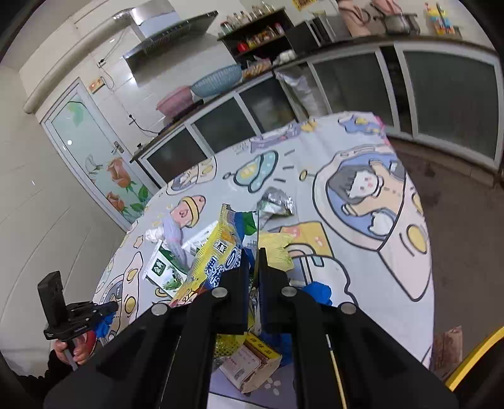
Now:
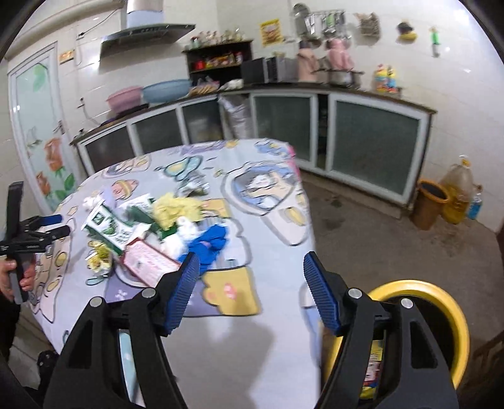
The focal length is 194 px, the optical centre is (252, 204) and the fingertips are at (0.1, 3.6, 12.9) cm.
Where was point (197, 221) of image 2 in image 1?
[288, 271]
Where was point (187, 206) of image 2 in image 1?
[270, 248]
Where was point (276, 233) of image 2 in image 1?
[398, 280]
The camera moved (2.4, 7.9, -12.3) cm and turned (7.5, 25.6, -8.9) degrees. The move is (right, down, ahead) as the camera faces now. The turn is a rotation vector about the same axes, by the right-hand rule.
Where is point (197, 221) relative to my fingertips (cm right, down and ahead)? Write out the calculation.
Same point in image 1: (288, 271)
Lens distortion: small
With the camera's turn undone = (288, 271) rotated by (-7.5, -25.6, 8.9) degrees = (185, 302)
Disparity in y = 302 - 221 = 81 px
Pixels from centre = 302 - 204 = 98 px
Depth = (focal length * move down - pixels from centre * move ahead) / disparity = (194 * 7.9 - 98 * (-12.3)) / 81 = (1532.6 - (-1205.4)) / 81 = 2738 / 81 = 33.8 cm
Right of the camera = (x - centre x) * depth / focal length = (197 - 252) * 33.8 / 194 = -9.6 cm
Down from the camera = (y - centre y) * depth / focal length = (221 - 204) * 33.8 / 194 = 3.0 cm
Offset = (right, down, depth) - fingertips = (-9.6, 3.0, 33.8) - (0.1, 3.6, 12.9) = (-9.7, -0.6, 20.9) cm
Would closing now pinch that exact spot? no
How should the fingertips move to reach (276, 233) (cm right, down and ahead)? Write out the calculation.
Same point in image 1: (398, 280)
Lens distortion: too large to triangulate
Depth by eye ≈ 31.3 cm
Right of the camera = (x - centre x) * depth / focal length = (276 - 252) * 31.3 / 194 = 3.9 cm
Down from the camera = (y - centre y) * depth / focal length = (233 - 204) * 31.3 / 194 = 4.7 cm
Offset = (right, down, depth) - fingertips = (3.9, 4.7, 31.3) - (0.1, 3.6, 12.9) = (3.8, 1.1, 18.4) cm
Would closing now pinch that exact spot? no
